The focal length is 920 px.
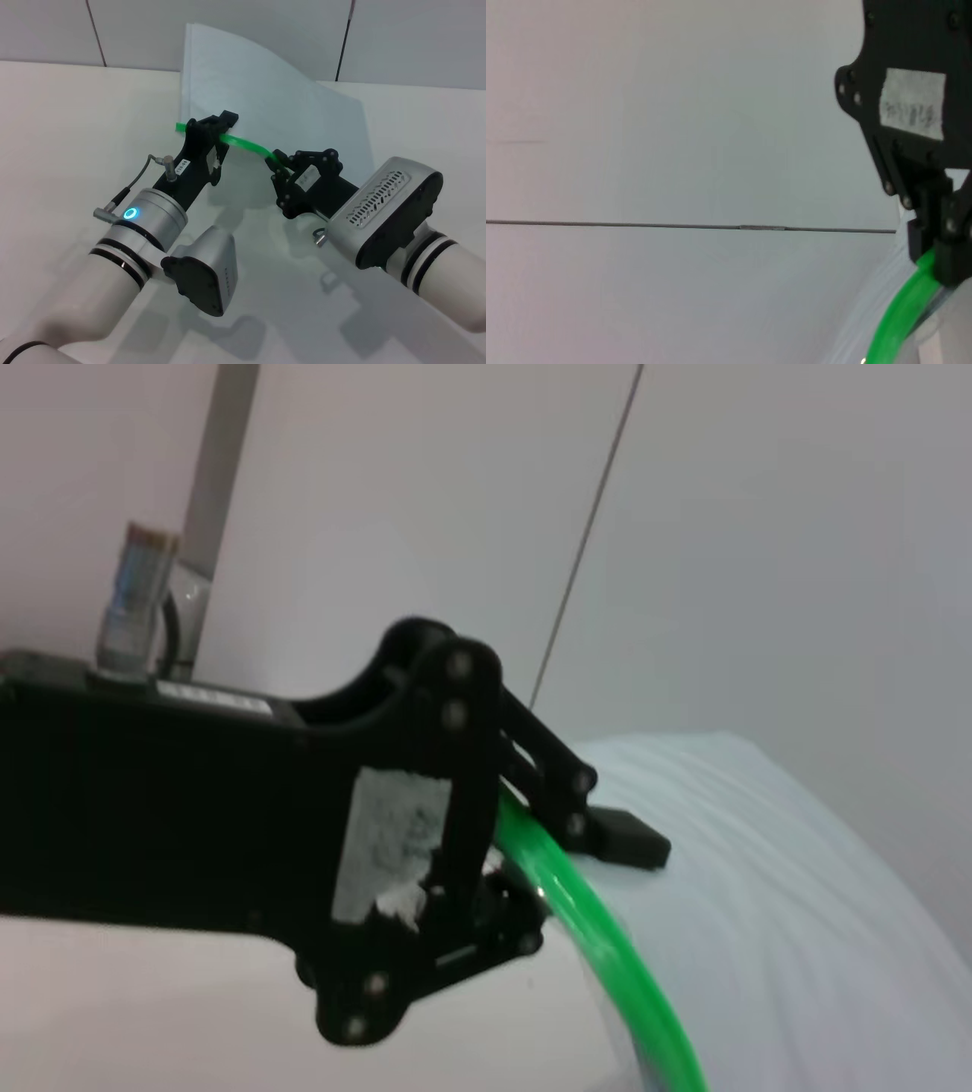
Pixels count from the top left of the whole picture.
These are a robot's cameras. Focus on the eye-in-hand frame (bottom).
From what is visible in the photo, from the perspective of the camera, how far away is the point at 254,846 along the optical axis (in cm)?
17.1

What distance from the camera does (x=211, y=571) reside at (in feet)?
2.911

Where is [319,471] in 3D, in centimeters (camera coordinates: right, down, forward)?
(-14.5, -21.3, 75.8)

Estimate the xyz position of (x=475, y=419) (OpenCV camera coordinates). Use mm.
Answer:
(-14, -211, 626)

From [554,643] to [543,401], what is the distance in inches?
6.02

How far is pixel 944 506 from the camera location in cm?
42.0

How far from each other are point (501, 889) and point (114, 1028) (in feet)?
0.841

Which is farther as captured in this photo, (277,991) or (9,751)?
(277,991)

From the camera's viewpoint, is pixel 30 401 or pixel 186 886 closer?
pixel 186 886

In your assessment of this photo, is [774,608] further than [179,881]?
Yes

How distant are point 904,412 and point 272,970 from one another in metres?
0.398

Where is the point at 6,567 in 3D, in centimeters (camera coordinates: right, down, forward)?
(-38.8, -12.9, 73.6)

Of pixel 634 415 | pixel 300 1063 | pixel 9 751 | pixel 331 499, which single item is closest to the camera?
pixel 9 751

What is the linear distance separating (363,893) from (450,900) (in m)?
0.021

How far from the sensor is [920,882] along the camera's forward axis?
0.428 metres

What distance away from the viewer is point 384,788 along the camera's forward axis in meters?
0.179

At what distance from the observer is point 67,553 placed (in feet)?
2.525

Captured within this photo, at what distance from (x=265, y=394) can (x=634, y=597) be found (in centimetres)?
45.8

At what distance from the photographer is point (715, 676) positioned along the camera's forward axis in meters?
0.497

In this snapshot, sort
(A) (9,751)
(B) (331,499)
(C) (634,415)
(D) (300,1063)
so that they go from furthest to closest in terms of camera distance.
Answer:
(B) (331,499)
(C) (634,415)
(D) (300,1063)
(A) (9,751)

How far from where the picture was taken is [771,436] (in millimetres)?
474

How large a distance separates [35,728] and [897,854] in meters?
0.393

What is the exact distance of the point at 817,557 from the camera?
459 mm
